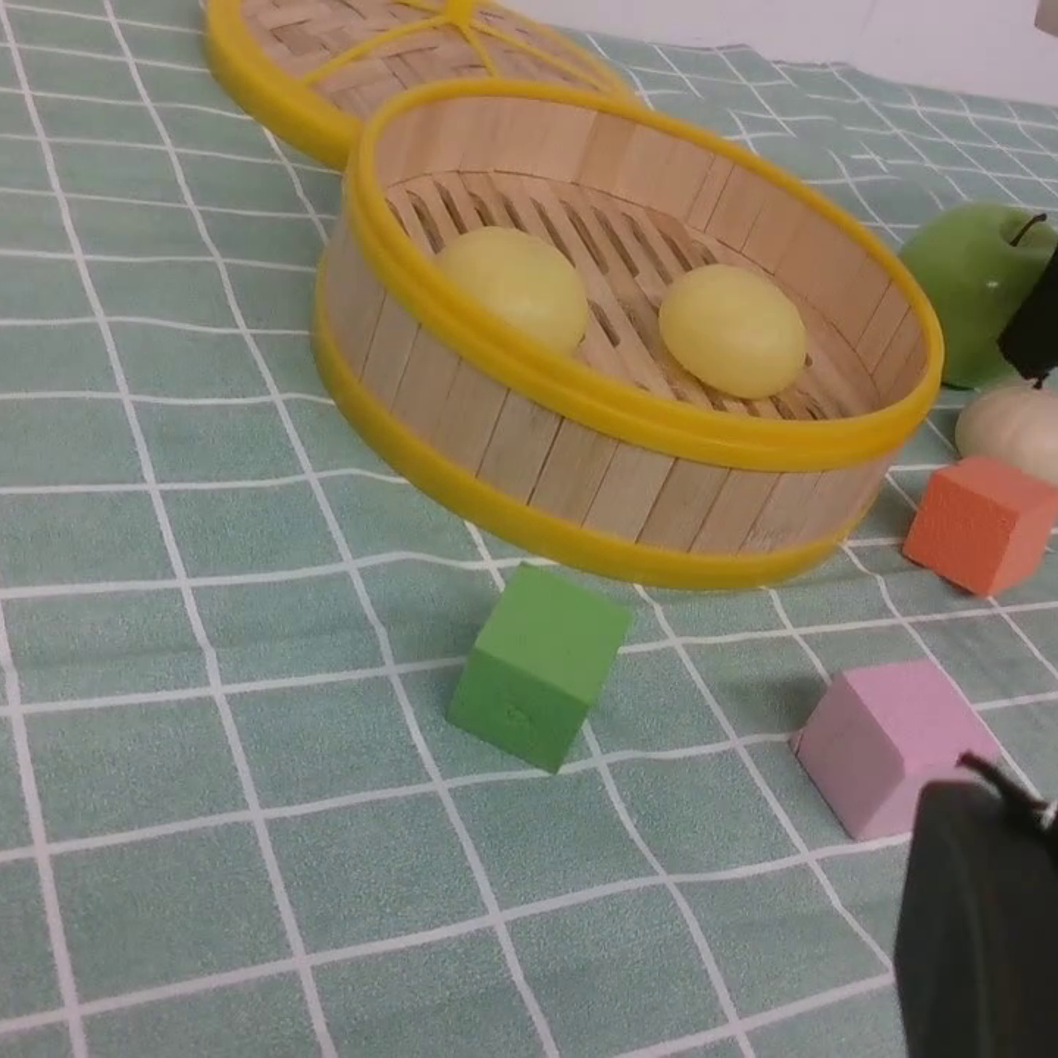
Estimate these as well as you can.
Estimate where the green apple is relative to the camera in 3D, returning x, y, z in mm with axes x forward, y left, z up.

(542, -191, 118)

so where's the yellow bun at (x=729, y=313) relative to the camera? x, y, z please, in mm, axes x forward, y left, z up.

(463, -77, 81)

